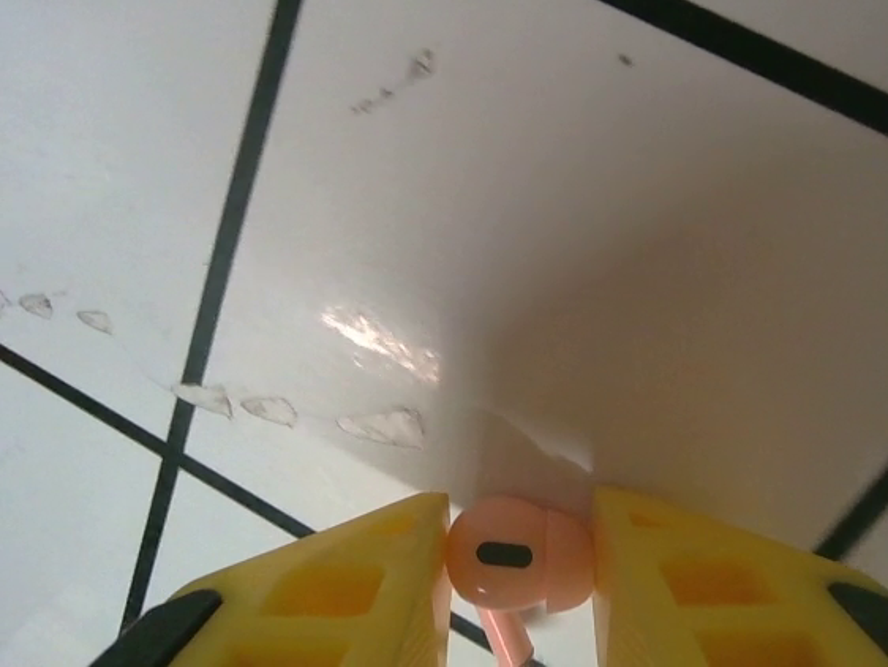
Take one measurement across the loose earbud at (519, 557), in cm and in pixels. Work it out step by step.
Actual span: about 1.9 cm
Endpoints: (484, 498), (552, 612)
Apparent span = sqrt((552 - 484)^2 + (612 - 498)^2) = 133 px
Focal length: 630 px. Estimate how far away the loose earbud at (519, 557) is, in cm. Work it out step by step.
Depth = focal length * actual span / apparent span = 630 * 1.9 / 133 = 9.0 cm
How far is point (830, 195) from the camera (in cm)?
7.3
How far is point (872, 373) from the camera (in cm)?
7.7
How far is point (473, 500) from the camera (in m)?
0.099
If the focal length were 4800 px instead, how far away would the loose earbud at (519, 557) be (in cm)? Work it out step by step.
Depth = focal length * actual span / apparent span = 4800 * 1.9 / 133 = 68.6 cm
